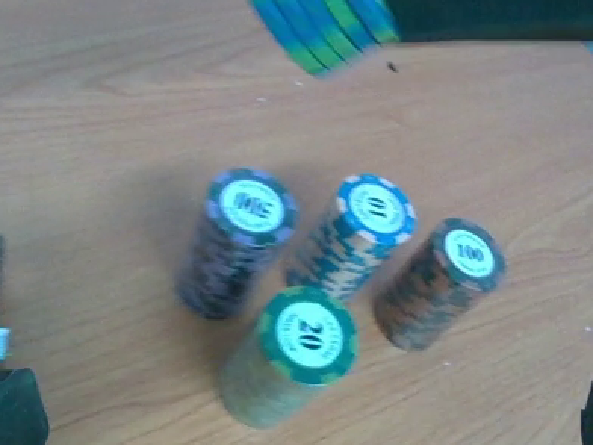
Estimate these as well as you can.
How long is a straight line from the fingertips to the token near x=457, y=265 in inches? 7.5 inches
